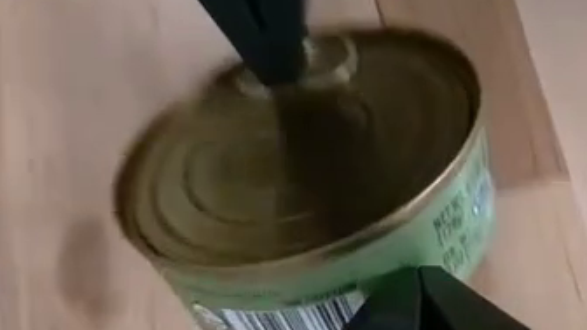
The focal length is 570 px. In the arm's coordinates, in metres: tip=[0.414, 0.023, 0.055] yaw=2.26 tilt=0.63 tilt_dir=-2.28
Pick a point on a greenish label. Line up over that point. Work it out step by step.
Greenish label: at (280, 315)
Where the gripper would land: (430, 305)
Error right in the picture: about -0.029 m
Error up in the picture: about -0.005 m
Picture right, in the arm's axes = (cos(yaw), sin(yaw)) = (cos(2.26), sin(2.26)) = (-0.636, 0.772)
Picture up, in the arm's axes = (-sin(yaw), cos(yaw)) = (-0.772, -0.636)
Move = error right * picture right + error up * picture up = -0.029 * (-0.636, 0.772) + (-0.005) * (-0.772, -0.636) = (0.022, -0.019) m
New position = tip + move = (0.414, 0.023) + (0.022, -0.019) = (0.436, 0.004) m
Distance to move = sqrt(0.022^2 + (-0.019)^2) = 0.029 m
Lined up before moving (within 0.02 m)? 0.029 >= 0.02, so no
